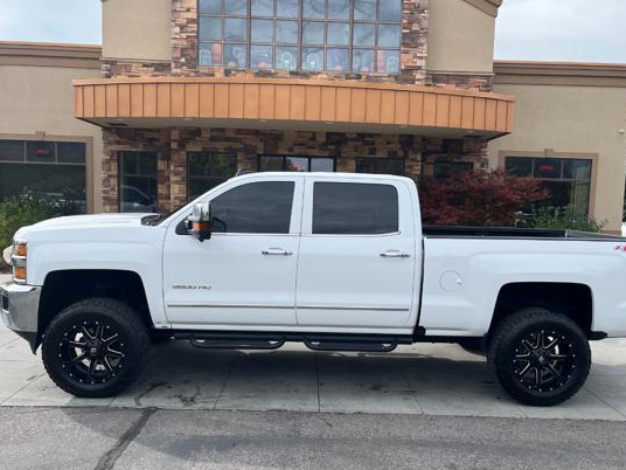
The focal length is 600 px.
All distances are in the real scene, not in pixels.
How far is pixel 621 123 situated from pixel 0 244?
17157 millimetres

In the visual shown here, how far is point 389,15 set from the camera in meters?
15.8

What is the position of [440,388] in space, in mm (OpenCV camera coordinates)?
(1325, 1591, 6163)

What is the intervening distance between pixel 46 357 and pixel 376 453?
10.1 feet

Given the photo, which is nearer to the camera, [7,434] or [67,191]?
[7,434]

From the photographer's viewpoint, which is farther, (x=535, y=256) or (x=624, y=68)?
(x=624, y=68)

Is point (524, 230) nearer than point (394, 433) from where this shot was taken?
No

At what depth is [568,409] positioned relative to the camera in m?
5.62

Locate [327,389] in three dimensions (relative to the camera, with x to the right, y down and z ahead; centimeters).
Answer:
(15, 155, 599)

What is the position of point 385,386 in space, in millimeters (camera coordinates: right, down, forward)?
(755, 1564, 6163)

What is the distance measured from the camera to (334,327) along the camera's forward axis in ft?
18.2

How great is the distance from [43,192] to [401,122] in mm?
10195

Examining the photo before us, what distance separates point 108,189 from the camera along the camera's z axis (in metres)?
16.3

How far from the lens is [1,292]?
559cm

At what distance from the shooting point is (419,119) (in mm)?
13659

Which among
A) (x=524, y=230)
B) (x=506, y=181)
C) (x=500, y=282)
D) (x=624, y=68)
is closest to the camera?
(x=500, y=282)

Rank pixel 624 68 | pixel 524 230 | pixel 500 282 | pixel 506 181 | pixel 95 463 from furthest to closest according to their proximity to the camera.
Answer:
pixel 624 68 → pixel 506 181 → pixel 524 230 → pixel 500 282 → pixel 95 463

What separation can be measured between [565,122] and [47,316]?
1558cm

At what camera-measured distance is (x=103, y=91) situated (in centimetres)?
1383

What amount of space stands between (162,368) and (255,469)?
2.76m

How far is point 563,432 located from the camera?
199 inches

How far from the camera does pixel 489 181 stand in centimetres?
1361

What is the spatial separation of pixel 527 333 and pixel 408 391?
1.34 metres
